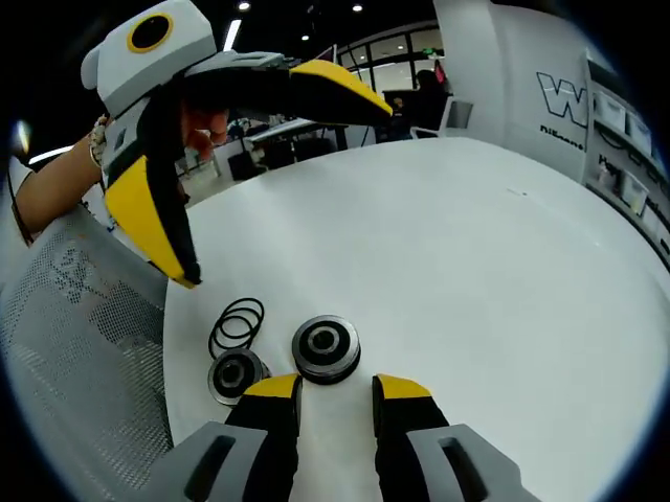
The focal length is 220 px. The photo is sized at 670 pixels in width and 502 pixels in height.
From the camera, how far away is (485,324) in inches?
5.42

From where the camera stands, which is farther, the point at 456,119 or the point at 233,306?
the point at 456,119

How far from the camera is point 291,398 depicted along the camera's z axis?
83 millimetres

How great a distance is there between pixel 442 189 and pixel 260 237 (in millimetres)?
290

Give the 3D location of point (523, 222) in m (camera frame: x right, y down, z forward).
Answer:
(0.269, -0.063, 0.232)

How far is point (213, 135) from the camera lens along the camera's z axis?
0.112 metres

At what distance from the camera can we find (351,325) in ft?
0.449

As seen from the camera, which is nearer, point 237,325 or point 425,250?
point 237,325

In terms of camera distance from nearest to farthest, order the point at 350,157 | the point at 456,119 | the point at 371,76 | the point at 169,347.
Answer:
the point at 169,347 < the point at 350,157 < the point at 456,119 < the point at 371,76

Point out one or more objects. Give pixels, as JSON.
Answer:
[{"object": "rings", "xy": [236, 323]}]

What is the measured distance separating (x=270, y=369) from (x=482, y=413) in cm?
14.3

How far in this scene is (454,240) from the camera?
21.7 centimetres

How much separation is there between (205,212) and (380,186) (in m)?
0.340

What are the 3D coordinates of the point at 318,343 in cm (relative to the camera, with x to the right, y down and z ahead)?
(-1.2, 4.7, 12.9)

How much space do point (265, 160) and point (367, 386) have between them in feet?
11.442

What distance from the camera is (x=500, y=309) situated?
0.144m

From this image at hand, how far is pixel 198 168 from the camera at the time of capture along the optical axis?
3648 millimetres

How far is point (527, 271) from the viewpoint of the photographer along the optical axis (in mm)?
167
